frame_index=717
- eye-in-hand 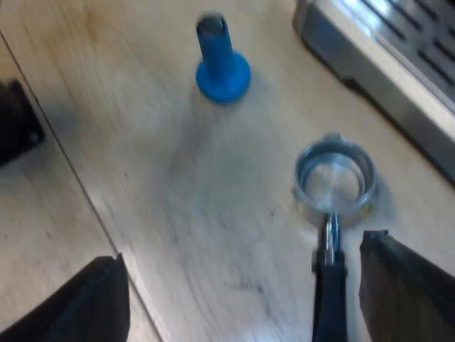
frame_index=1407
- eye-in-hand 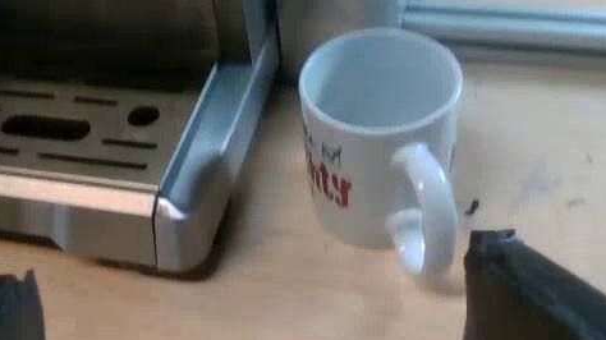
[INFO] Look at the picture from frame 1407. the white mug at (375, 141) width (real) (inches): 3.0
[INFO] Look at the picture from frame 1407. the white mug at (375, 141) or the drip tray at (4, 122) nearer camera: white mug
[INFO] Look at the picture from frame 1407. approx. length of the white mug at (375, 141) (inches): 4.8
